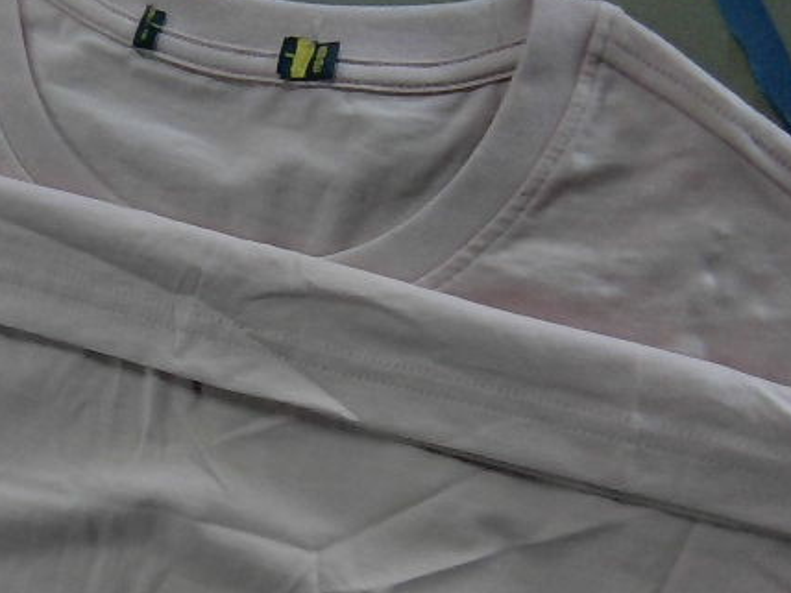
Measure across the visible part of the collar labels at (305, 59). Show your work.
Actual span ≈ 1.7 cm
Endpoints: (278, 59), (337, 59)
Span in the image = 337 - 278 = 59 px
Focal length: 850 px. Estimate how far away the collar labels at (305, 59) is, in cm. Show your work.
Distance from the camera = focal length · actual span / span in the image = 850 · 1.7 / 59 = 24.5 cm
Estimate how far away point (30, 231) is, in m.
0.269
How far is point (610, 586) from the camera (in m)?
0.237
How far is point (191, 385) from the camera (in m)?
0.260
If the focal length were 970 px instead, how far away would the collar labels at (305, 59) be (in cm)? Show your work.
Distance from the camera = focal length · actual span / span in the image = 970 · 1.7 / 59 = 27.9 cm
